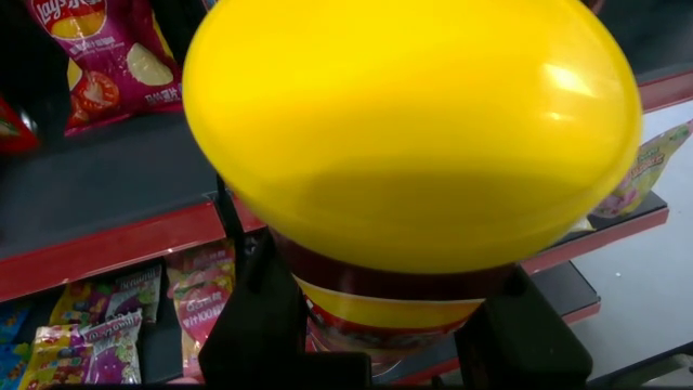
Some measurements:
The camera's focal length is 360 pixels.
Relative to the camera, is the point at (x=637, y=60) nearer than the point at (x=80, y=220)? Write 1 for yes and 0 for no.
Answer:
0
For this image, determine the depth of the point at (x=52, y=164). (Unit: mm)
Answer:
402 millimetres
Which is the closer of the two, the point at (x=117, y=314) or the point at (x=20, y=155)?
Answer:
The point at (x=20, y=155)
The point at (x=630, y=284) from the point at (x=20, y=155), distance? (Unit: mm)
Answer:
1555 millimetres
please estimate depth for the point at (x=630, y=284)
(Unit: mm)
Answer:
1153 millimetres
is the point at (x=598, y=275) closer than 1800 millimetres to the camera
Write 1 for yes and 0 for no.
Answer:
1
